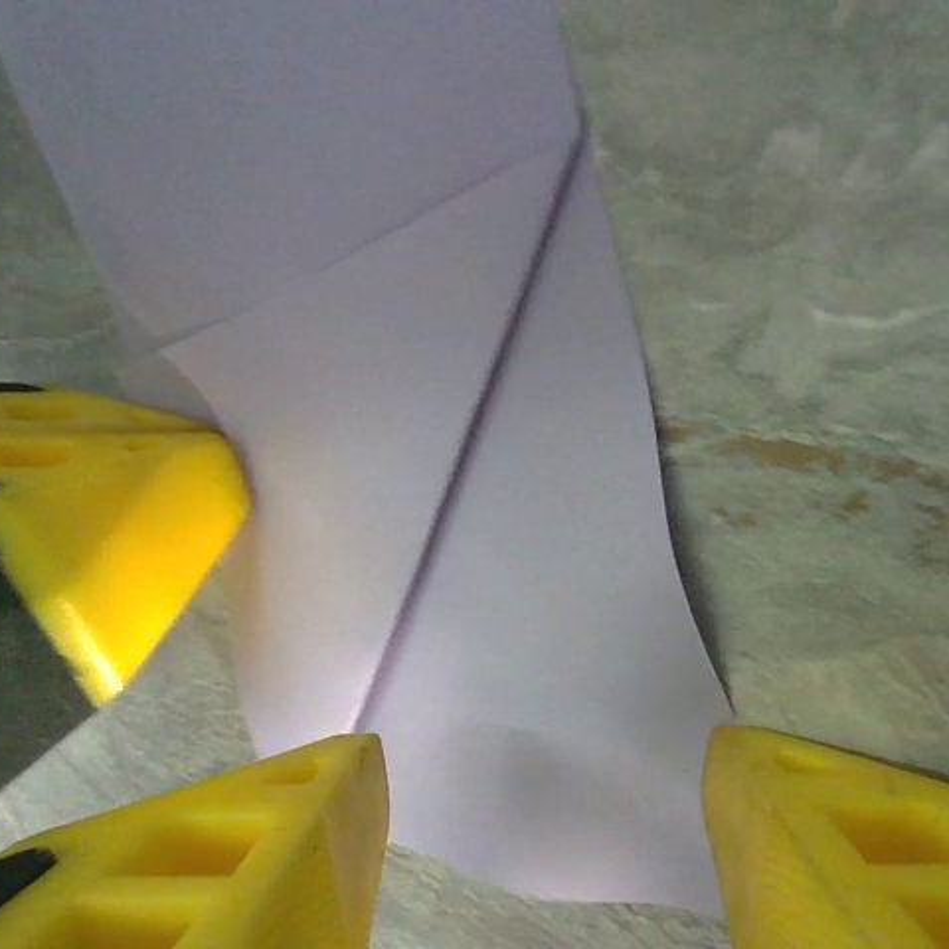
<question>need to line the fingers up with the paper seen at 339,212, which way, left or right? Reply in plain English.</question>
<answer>To bring the tool in line with the paper seen at 339,212, nudge it left.</answer>
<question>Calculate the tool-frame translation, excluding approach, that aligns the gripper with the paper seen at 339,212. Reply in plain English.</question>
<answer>The sideways and vertical offset from the gripper's axis to the paper seen at 339,212 is 0.03 m left and 0.06 m up.</answer>
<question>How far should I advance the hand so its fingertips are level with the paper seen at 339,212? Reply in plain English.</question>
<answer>Depth-wise, along the approach, the paper seen at 339,212 lies in front of the fingers by 0.04 m.</answer>
